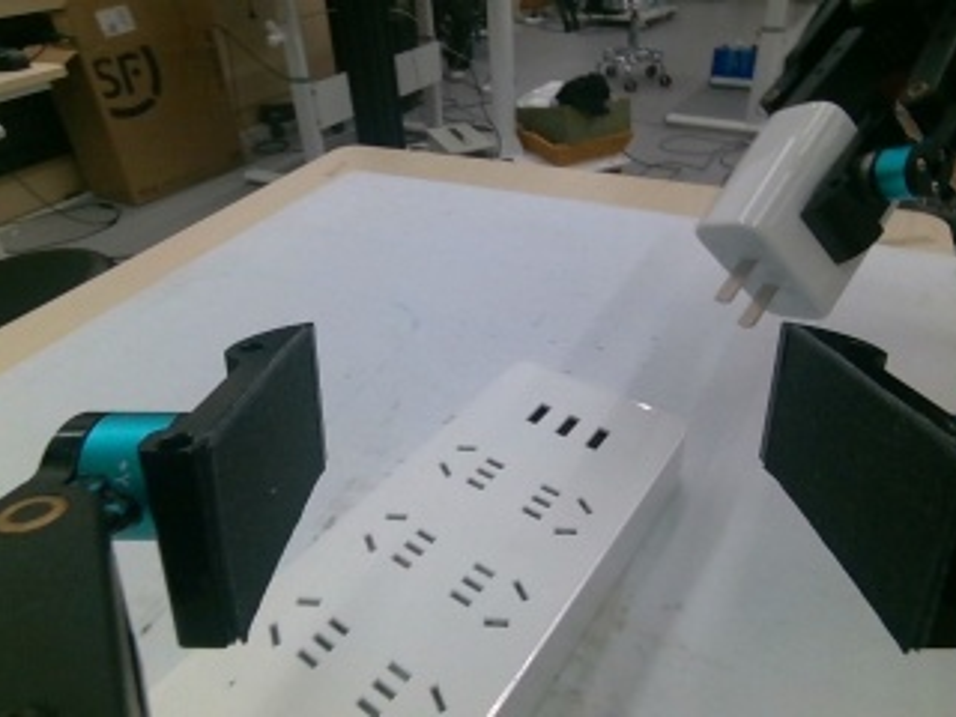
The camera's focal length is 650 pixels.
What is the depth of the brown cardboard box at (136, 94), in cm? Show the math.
Actual size ≈ 57.4 cm
Edges: (60, 112), (220, 75)
Apparent size = √((220 - 60)² + (112 - 75)²) = 164 px
Distance from the camera = focal length · actual size / apparent size = 650 · 57.4 / 164 = 227.5 cm
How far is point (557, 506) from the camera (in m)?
0.23
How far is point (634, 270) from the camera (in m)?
0.43
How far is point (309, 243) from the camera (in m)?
0.49
